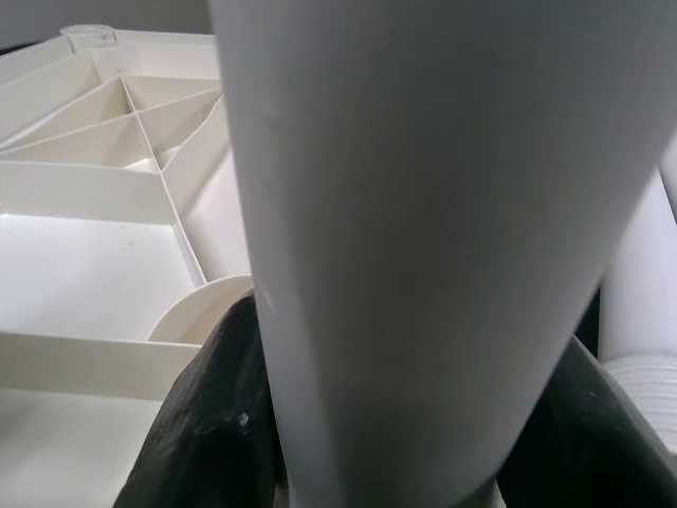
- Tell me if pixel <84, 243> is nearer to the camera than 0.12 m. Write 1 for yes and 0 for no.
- 0
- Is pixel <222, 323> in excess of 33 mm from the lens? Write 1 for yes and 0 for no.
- 1
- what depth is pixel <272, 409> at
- 6.0 cm
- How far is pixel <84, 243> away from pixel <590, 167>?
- 22.0 cm
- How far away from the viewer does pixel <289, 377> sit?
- 5.6 cm
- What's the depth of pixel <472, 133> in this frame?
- 4.4 cm
